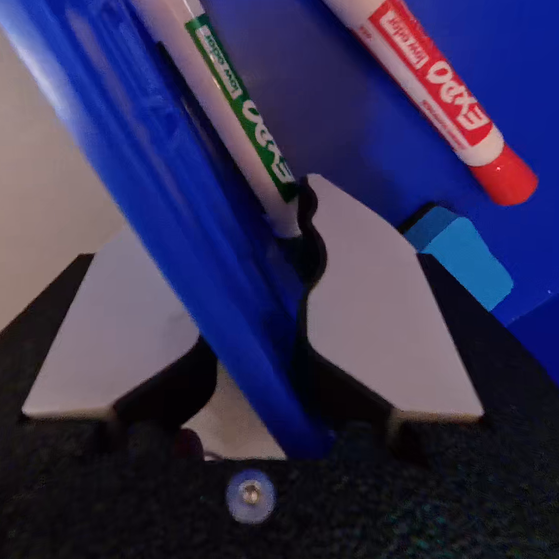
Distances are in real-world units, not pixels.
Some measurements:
Q1. What distance is there between point (384, 234) and point (133, 16)? Roughly is fine.
A1. About 0.09m apart.

Q2. depth check: point (384, 234) vs point (528, 128), which is farther
A2. Point (528, 128) lies farther out.

Q3. Is point (202, 175) or is point (460, 248) the farther one from the camera?
A3. Point (460, 248), it's more distant.

Q4. How far away from the viewer does point (407, 508) sit? Roughly is fine.
A4. The camera is 0.05m from point (407, 508).

Q5. How far does point (133, 16) lie from the point of view of this shot? Roughly is fine.
A5. Point (133, 16) sits about 0.10m away.

Q6. Give me the range from the camera to point (200, 130). Roughly is fine.
A6. I'd say 0.13m.

Q7. Kindly provide the distance between point (202, 175) and point (460, 248). Roughly is fine.
A7. I get 0.12m.

